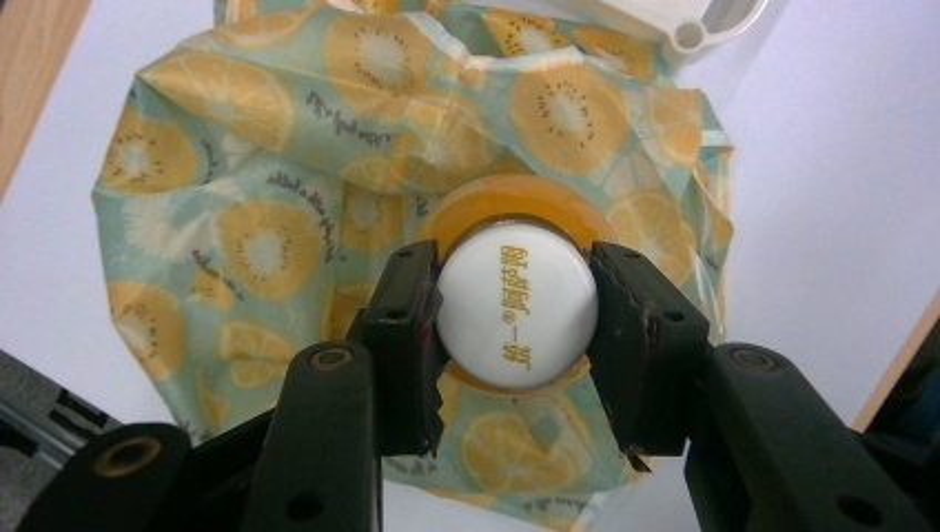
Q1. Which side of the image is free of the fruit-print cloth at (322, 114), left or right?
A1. right

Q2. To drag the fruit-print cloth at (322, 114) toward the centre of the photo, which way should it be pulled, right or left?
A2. right

